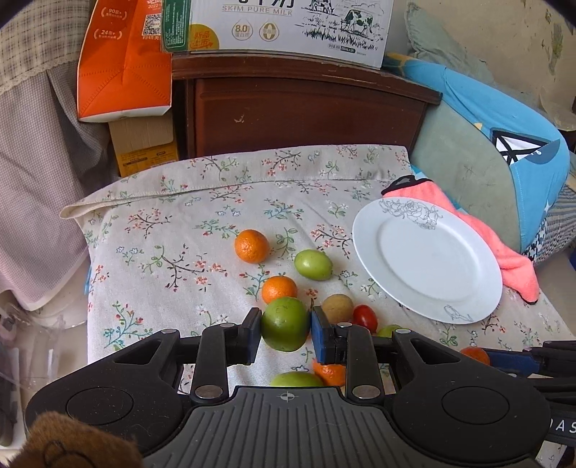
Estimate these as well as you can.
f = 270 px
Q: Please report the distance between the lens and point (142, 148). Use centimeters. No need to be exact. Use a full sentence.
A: In camera coordinates, point (142, 148) has a depth of 42 centimetres.
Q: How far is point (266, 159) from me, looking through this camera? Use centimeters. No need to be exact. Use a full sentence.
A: The camera's distance to point (266, 159) comes out to 37 centimetres.
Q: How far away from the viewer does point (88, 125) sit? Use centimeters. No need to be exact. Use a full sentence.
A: From where the picture was taken, point (88, 125) is about 33 centimetres away.
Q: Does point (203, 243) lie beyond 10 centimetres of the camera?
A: yes
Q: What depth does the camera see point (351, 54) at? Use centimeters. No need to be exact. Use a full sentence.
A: In camera coordinates, point (351, 54) has a depth of 37 centimetres.
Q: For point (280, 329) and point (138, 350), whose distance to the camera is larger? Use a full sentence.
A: Checking point (280, 329) against point (138, 350), the farther from the camera turns out to be point (280, 329).
